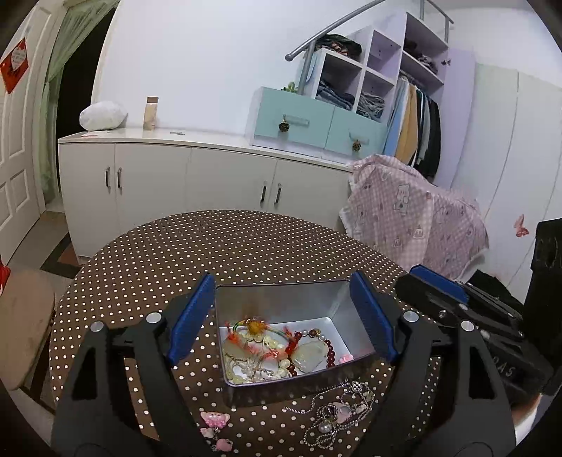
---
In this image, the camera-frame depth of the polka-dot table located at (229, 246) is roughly 34.1 cm.
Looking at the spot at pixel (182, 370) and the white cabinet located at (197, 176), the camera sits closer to the spot at pixel (182, 370).
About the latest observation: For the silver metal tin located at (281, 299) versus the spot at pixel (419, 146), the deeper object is the spot at pixel (419, 146).
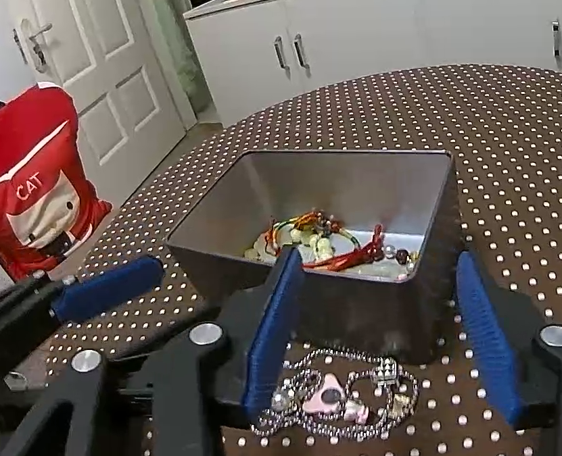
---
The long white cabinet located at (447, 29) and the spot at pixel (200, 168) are 73.0 cm apart.
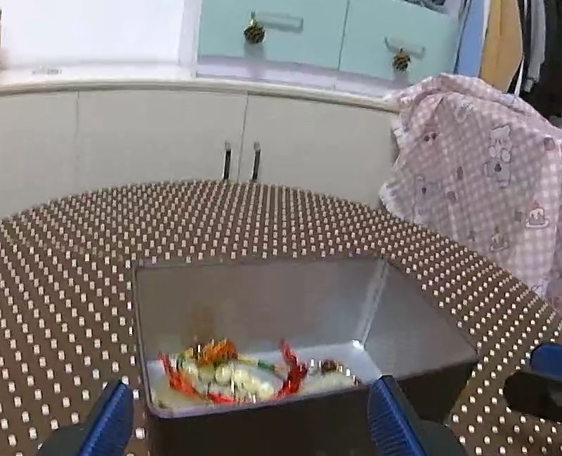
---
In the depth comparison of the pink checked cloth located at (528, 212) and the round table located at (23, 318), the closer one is the round table.
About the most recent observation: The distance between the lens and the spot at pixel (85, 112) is 85.2 cm.
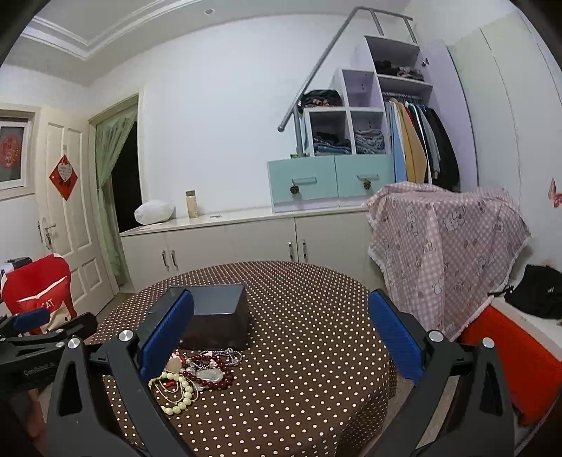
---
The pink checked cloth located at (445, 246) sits 63.1 cm from the camera.
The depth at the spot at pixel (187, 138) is 148.3 cm.
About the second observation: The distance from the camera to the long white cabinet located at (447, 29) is 83.6 cm.
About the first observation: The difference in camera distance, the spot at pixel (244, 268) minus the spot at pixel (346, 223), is -82.1 cm.
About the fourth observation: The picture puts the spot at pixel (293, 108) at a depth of 112.0 cm.
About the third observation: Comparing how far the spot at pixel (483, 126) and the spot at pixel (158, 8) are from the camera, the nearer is the spot at pixel (483, 126).
